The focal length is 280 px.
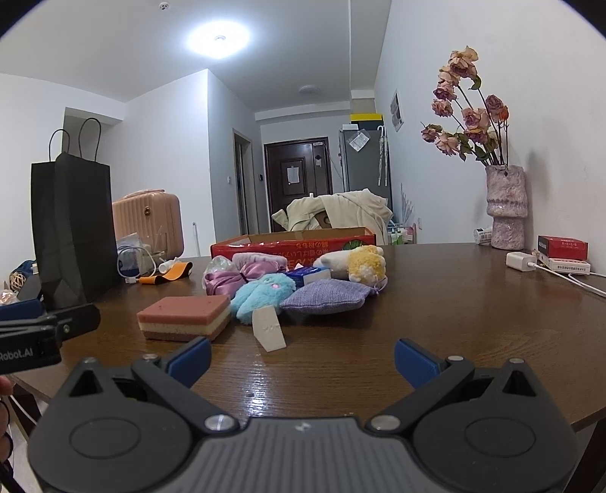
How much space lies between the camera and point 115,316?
1.257ft

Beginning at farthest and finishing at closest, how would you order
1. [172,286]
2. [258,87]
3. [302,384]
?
[258,87] > [172,286] > [302,384]

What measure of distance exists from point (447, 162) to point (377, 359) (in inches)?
55.09

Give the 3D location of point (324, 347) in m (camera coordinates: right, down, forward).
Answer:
(0.018, 0.071, 0.264)

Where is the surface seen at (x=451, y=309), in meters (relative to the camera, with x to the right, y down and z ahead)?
(0.182, 0.044, 0.316)

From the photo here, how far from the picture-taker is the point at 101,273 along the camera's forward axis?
54.3 cm

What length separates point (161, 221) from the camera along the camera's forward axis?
0.775 m

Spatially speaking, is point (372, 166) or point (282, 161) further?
point (282, 161)

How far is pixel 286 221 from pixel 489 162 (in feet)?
3.373

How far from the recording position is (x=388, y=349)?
0.244 m

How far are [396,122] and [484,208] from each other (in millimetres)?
1732

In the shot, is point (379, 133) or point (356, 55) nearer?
point (356, 55)

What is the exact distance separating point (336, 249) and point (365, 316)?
211 millimetres

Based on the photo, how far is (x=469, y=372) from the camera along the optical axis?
0.243ft

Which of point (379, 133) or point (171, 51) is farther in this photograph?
point (379, 133)

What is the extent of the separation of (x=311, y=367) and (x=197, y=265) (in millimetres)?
629

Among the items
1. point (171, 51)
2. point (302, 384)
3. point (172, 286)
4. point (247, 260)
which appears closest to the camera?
point (302, 384)

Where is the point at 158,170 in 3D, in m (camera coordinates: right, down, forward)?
(-1.769, -1.246, 2.898)

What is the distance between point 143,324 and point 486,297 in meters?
0.449

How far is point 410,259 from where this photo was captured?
613 millimetres

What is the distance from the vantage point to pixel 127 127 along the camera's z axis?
2807 mm

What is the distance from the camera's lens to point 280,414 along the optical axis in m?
0.173

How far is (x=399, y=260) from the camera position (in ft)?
2.009
